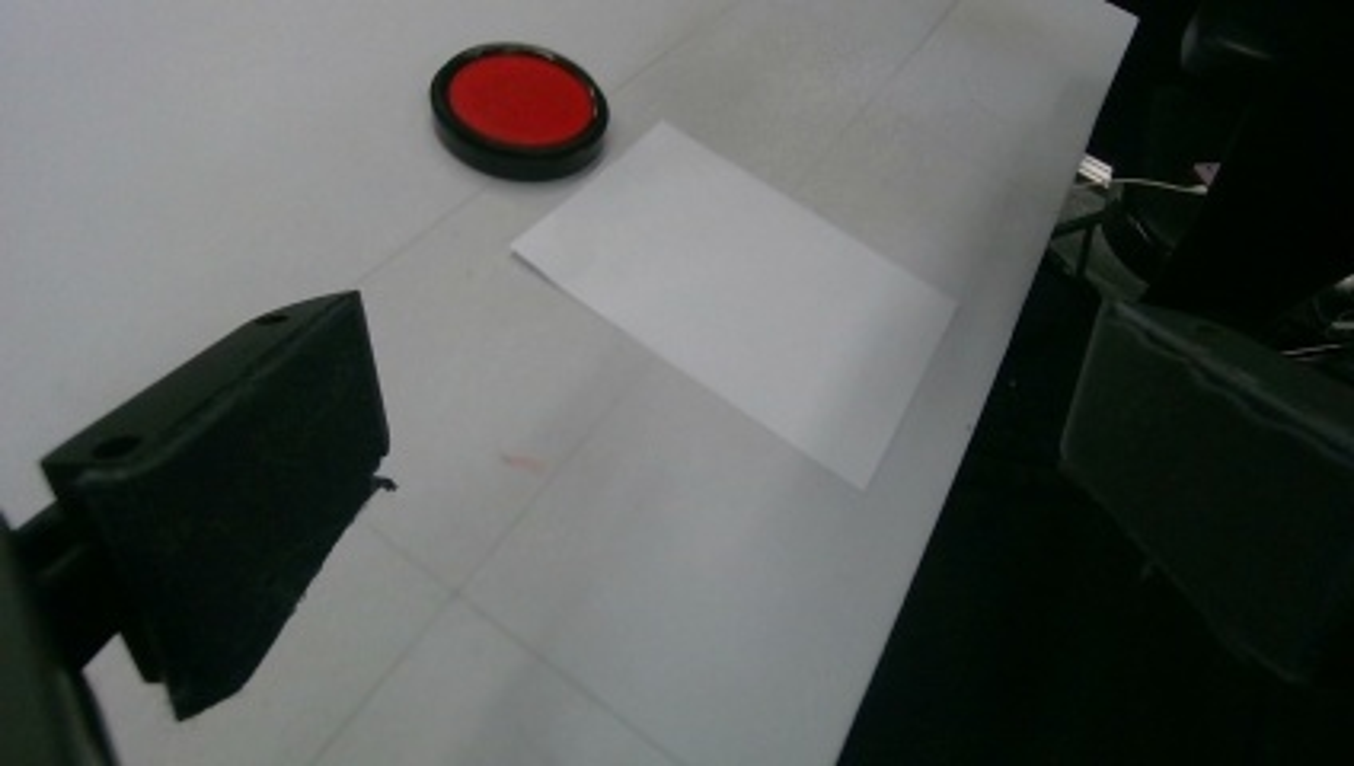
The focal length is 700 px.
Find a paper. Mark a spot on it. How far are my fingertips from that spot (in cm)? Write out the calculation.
Where the fingertips would meet: at (707, 353), depth ≈ 10.8 cm
Paper: at (758, 298), depth ≈ 26.3 cm
Ahead = object depth - fingertip depth = 26.3 - 10.8 = 15.5 cm
Right of the fingertips ≈ 2.6 cm
Down from the fingertips ≈ -2.8 cm
Total distance = sqrt(ahead^2 + right^2 + down^2) = sqrt(15.5^2 + 2.6^2 + (-2.8)^2) = 16.0 cm
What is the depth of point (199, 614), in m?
0.06
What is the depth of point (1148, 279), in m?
0.77
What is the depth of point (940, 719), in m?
0.20
